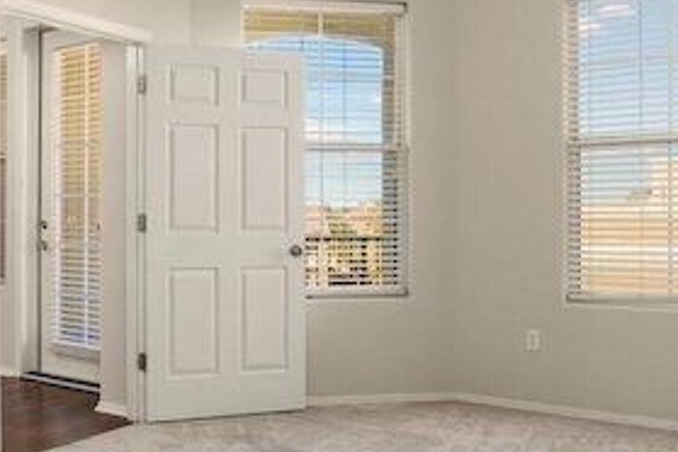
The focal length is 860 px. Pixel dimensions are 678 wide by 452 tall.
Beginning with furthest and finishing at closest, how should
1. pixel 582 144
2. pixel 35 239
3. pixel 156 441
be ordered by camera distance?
1. pixel 35 239
2. pixel 582 144
3. pixel 156 441

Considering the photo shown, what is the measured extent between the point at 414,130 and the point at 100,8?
200cm

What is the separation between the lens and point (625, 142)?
4.84 meters

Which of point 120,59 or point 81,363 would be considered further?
point 81,363

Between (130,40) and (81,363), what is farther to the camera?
(81,363)

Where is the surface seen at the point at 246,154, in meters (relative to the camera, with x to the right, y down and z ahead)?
(-0.52, -0.40, 4.73)

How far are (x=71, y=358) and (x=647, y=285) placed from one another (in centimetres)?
360

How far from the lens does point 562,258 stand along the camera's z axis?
4973mm

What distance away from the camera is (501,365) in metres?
5.17

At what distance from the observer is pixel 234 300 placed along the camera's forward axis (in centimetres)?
468

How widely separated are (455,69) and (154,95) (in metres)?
1.89

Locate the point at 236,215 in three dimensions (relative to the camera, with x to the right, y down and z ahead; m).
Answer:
(-0.57, -0.06, 4.70)

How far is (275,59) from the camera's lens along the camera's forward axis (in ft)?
15.8

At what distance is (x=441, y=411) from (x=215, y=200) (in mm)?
1749

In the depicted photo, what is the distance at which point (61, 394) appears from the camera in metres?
5.20

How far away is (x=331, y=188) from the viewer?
519 centimetres

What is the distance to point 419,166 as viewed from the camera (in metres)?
5.26

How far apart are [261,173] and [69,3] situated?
138 cm

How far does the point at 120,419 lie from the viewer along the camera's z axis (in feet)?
15.0

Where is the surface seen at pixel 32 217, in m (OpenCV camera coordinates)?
(-2.17, -0.06, 5.85)

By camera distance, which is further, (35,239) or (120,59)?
(35,239)

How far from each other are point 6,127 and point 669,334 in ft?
14.3

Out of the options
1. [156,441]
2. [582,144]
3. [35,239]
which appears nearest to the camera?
[156,441]
